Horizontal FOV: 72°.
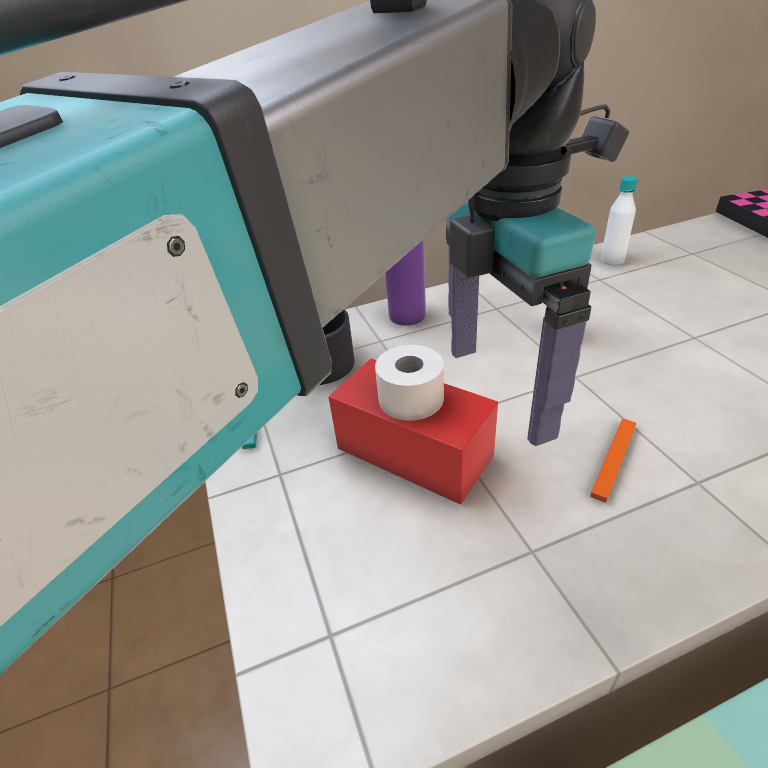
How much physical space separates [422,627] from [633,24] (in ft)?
6.988

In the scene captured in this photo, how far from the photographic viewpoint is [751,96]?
2.160 metres

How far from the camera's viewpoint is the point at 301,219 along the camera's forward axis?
0.534 ft

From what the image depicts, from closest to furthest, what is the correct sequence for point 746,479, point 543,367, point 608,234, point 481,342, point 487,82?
point 487,82 → point 543,367 → point 746,479 → point 481,342 → point 608,234

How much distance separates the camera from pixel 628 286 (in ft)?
3.128

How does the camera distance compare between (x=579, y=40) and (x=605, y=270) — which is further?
(x=605, y=270)

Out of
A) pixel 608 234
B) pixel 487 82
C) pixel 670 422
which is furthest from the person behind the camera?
pixel 608 234

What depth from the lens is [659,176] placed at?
2.220 m

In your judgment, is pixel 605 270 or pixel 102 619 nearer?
pixel 605 270

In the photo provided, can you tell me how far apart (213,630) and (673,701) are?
1.002 m

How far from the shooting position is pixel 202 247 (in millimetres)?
127

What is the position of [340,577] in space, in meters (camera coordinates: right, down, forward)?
(-0.045, 0.199, 0.539)

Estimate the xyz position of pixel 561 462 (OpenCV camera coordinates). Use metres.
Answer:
(0.216, 0.096, 0.638)

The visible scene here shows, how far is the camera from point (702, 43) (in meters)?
1.940

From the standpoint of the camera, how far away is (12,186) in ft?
0.319

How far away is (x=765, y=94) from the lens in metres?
2.181

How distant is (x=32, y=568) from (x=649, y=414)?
2.349ft

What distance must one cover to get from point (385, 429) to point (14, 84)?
1408mm

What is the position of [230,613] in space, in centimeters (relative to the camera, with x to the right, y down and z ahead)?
(-15.1, 22.6, 51.7)

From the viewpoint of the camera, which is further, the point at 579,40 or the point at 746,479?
the point at 746,479

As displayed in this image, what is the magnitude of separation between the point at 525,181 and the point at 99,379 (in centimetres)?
29.9

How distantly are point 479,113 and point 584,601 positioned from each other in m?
0.449

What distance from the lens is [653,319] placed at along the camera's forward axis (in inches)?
34.02
